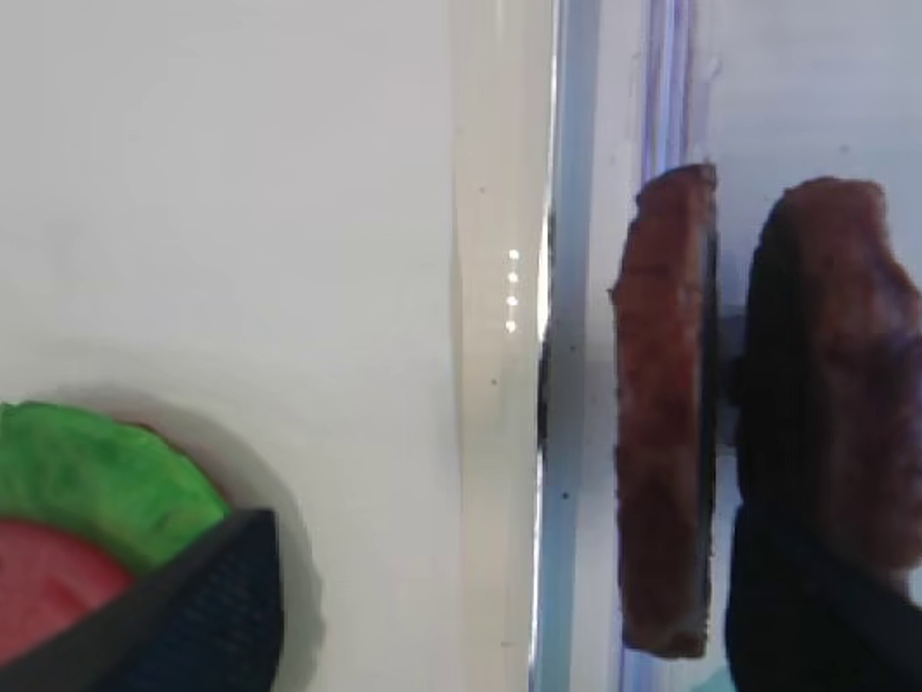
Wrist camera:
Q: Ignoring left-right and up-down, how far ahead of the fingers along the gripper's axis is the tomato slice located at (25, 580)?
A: 0.074 meters
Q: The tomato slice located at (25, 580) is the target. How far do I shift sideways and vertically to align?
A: left 0.117 meters, down 0.052 meters
